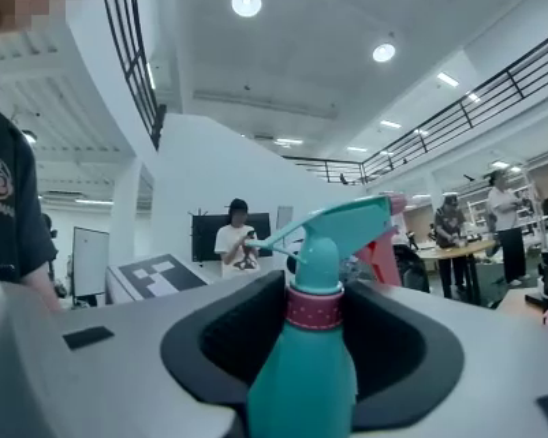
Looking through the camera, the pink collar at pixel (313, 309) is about 97mm away.
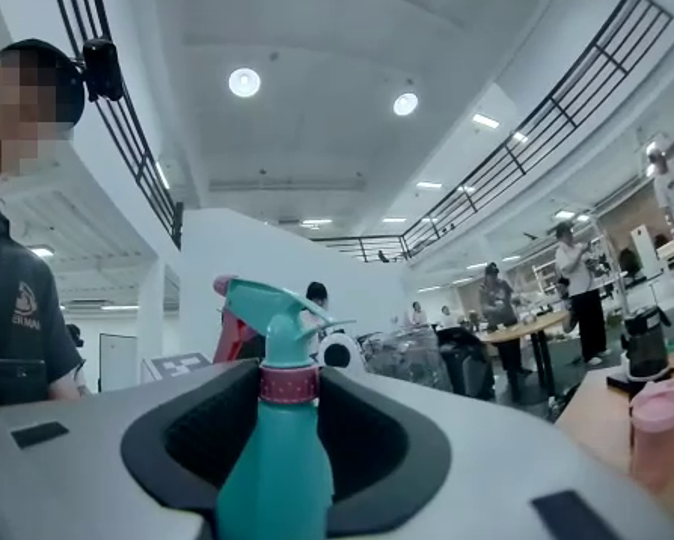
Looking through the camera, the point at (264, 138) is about 3556mm away.
